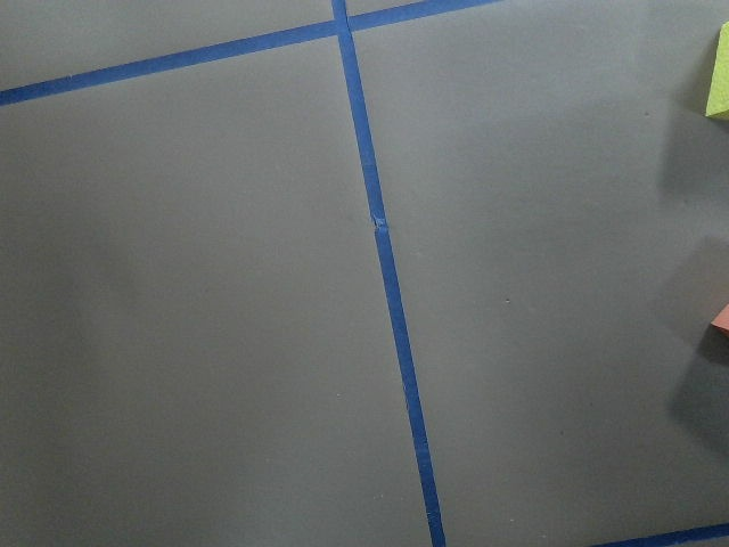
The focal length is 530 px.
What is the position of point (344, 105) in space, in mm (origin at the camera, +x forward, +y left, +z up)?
(361, 14, 117)

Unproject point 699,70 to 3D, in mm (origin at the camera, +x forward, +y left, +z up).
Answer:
(350, -222, 137)

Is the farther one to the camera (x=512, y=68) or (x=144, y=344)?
(x=144, y=344)

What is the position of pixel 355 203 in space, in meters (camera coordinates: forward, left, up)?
(0.367, 0.006, 0.051)

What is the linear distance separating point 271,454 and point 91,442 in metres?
0.13

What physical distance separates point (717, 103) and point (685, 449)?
0.24 m

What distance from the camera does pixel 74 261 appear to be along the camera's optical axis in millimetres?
378

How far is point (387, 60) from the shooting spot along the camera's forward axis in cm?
35.8

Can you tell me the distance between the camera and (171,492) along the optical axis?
0.39m

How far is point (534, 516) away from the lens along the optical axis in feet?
1.25

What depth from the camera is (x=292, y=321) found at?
1.234ft

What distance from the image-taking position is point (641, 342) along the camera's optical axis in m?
0.37

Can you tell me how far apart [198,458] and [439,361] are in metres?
0.19

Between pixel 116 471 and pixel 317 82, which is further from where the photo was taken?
pixel 116 471

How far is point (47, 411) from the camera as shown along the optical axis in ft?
1.27

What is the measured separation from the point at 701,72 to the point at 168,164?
366 millimetres

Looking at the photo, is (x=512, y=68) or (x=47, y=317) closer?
(x=512, y=68)

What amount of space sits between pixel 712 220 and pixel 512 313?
0.15m

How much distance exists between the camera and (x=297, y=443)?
1.259 ft

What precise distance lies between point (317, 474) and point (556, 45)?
341 mm

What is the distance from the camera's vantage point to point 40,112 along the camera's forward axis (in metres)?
0.37
